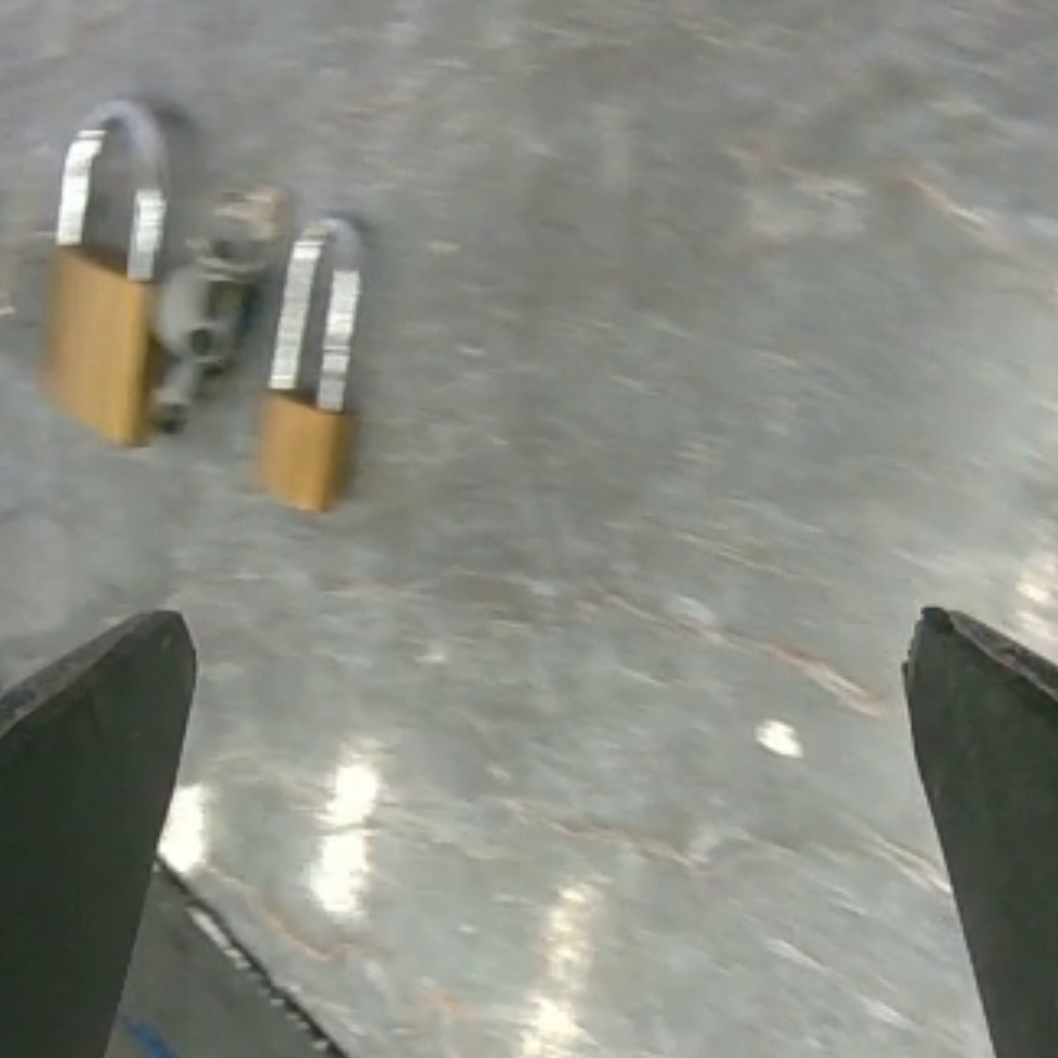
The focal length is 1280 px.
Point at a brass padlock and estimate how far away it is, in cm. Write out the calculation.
Position in the image: (305, 432)
Opposite edges: (302, 507), (319, 223)
Size in pixels = √((319 − 302)² + (507 − 223)²) = 285 px
Real size ≈ 7.4 cm
Depth = focal length × real size / size in pixels = 1280 × 7.4 / 285 = 33.2 cm
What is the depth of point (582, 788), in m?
0.28
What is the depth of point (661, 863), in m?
0.26
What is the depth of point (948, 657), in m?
0.14
